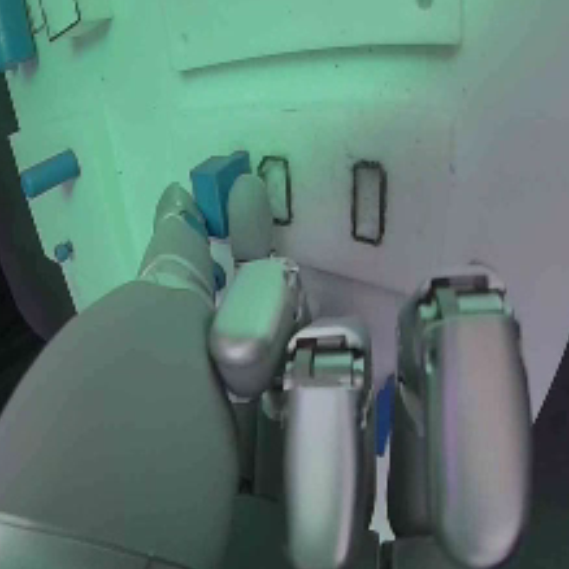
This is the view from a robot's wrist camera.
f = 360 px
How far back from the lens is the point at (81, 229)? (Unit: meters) approx. 0.227 meters
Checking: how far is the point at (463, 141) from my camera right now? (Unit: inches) approx. 4.1 inches
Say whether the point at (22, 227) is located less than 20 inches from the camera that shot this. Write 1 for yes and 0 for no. 1
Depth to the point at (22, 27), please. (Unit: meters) approx. 0.164 meters
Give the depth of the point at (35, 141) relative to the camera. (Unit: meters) approx. 0.216 meters
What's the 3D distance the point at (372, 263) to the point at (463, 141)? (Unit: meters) approx. 0.047 meters
